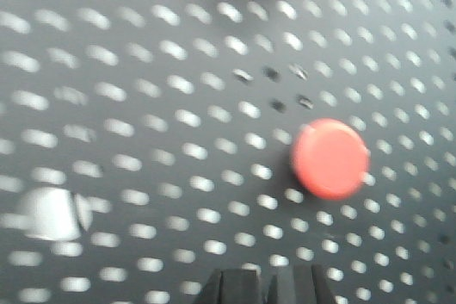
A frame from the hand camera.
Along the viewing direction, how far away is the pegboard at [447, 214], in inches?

The camera is 10.6 inches from the pegboard at [447, 214].

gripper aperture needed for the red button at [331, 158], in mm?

That'd be about 41 millimetres.

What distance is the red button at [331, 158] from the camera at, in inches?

8.3 inches.

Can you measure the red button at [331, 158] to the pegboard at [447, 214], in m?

Close to 0.104 metres.

